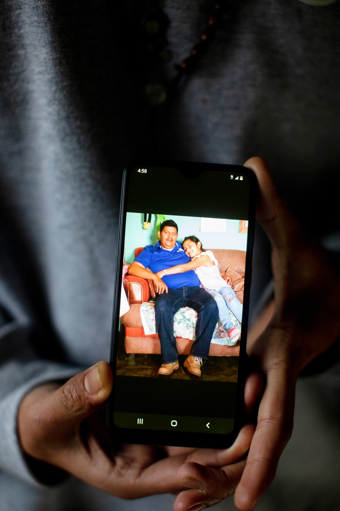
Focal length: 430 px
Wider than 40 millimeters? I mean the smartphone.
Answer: Yes
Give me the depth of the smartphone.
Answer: The depth is 246 millimeters.
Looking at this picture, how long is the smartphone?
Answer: Somewhere around 162 millimeters.
